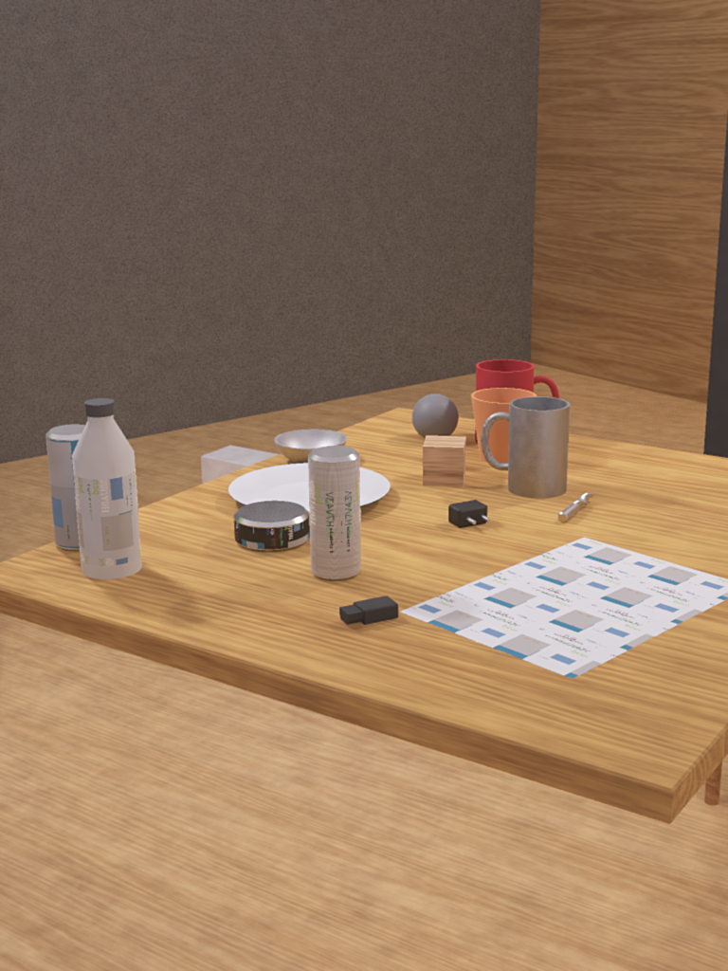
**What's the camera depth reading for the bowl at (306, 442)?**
1.81 m

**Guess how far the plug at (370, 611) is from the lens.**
1.25 m

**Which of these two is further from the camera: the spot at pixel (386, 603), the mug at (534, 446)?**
the mug at (534, 446)

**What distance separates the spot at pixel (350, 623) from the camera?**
1.25 m

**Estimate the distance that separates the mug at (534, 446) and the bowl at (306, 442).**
0.36 m

